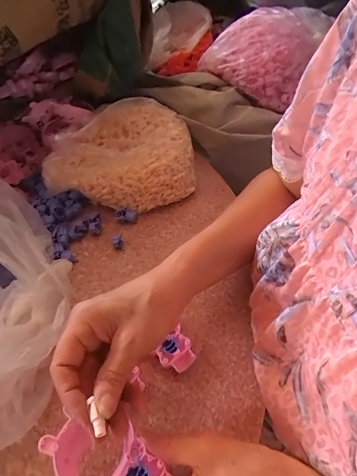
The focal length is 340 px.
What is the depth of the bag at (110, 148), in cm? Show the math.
Opposite edges: (42, 162), (193, 162)
True size ≈ 23.0 cm
Size in the image = 193 - 42 = 151 px
Depth = focal length · true size / size in the image = 340 · 23.0 / 151 = 51.8 cm
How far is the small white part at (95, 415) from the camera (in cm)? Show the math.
Opposite edges: (90, 396), (102, 437)
True size ≈ 2.8 cm
Size in the image = √((102 - 90)² + (437 - 396)²) = 43 px
Depth = focal length · true size / size in the image = 340 · 2.8 / 43 = 22.1 cm
